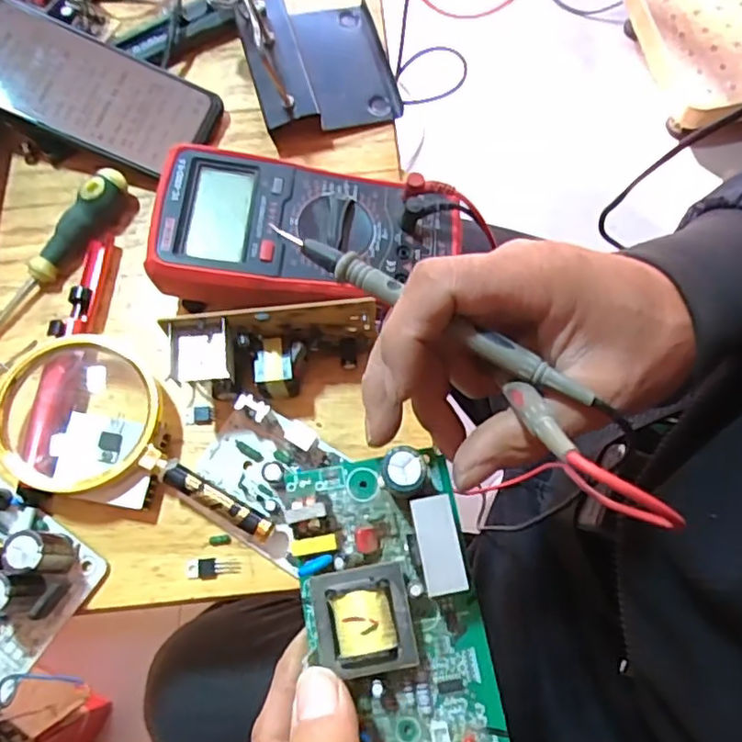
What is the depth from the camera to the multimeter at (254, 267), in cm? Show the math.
Opposite edges: (156, 193), (461, 251)
Physical size parallel to the image plane ≈ 18.9 cm
Apparent size = √((461 − 156)² + (251 − 193)²) = 310 px
Focal length ≈ 620 px
Depth = focal length × physical size / apparent size = 620 × 18.9 / 310 = 37.8 cm
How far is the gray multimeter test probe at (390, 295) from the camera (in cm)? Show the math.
Opposite edges: (269, 225), (600, 405)
Physical size parallel to the image plane ≈ 14.5 cm
Apparent size = √((600 − 269)² + (405 − 225)²) = 377 px
Depth = focal length × physical size / apparent size = 620 × 14.5 / 377 = 23.8 cm
